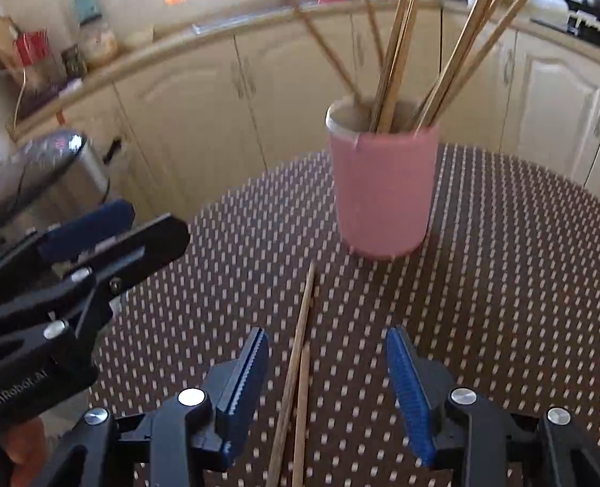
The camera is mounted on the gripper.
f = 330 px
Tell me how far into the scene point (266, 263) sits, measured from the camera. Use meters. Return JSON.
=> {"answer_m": 0.283}
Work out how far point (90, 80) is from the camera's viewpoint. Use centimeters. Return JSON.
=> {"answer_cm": 86.8}
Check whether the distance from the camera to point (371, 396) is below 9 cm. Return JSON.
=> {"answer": false}
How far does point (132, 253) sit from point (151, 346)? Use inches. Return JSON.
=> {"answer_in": 6.5}
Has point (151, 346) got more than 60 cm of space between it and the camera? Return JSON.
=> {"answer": false}
